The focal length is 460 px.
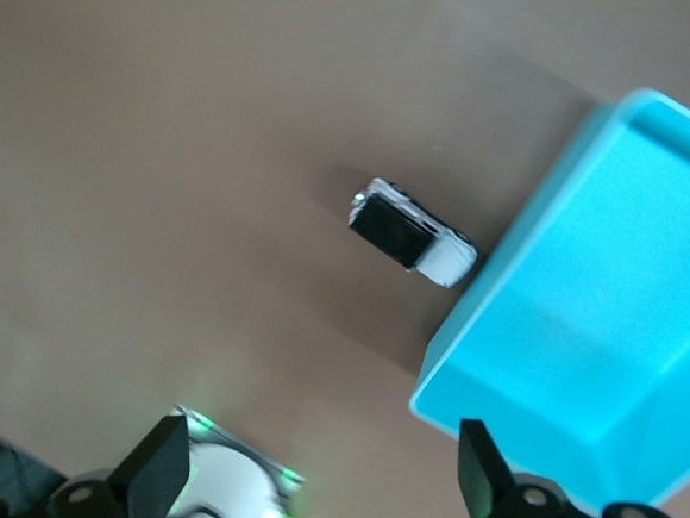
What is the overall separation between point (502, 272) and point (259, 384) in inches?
13.72

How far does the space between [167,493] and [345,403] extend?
435 mm

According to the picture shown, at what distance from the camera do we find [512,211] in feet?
1.422

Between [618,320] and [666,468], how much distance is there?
136 mm

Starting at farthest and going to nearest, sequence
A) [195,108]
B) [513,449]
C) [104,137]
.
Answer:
[104,137] → [195,108] → [513,449]

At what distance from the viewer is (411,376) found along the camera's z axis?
20.49 inches

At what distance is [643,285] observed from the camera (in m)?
0.432

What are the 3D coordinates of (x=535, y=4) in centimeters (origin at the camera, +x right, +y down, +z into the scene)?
(15.8, -21.0, 37.4)

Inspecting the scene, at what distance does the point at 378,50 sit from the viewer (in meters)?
0.413

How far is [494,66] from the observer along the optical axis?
1.300ft

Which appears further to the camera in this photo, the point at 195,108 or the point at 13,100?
the point at 13,100

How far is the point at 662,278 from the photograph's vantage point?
42.6 cm

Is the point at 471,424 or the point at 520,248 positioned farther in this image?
the point at 520,248

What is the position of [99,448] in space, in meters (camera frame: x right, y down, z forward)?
(-0.361, 0.278, 0.679)

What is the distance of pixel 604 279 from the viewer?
438 millimetres

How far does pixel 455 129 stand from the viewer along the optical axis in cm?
42.1

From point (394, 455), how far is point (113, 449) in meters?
0.415

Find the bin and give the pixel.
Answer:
(533,225)

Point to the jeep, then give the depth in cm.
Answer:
[411, 235], 40.8 cm
